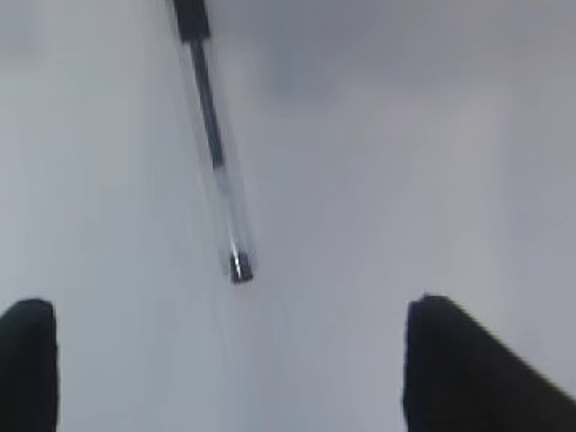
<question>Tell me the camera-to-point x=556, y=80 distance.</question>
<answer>The depth is 0.298 m.</answer>
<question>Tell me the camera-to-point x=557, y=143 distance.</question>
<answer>The depth is 0.302 m.</answer>
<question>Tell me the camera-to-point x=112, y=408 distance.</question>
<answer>The depth is 0.277 m.</answer>
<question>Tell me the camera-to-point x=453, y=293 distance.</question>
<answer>The depth is 0.300 m.</answer>
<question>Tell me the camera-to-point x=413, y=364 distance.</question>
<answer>The depth is 0.119 m.</answer>
